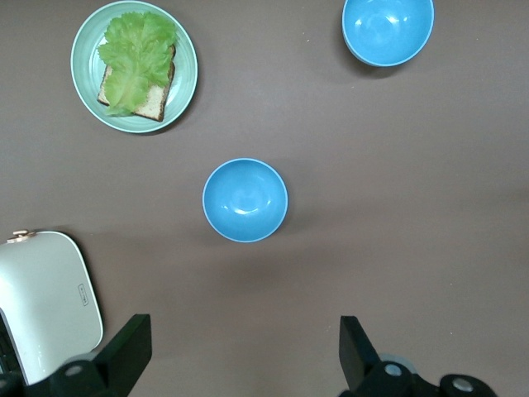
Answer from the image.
1. Is the blue bowl at pixel (245, 198) leftwards compared to the claw?
yes
2. Looking at this wrist-camera photo, should the end effector go up or down to be pointed right at the blue bowl at pixel (245, 198)?
Shift up.
3. How far in front of the tool tip does the blue bowl at pixel (245, 198) sit along the tool axis, ignoring sideways offset?
About 393 mm, forward only.
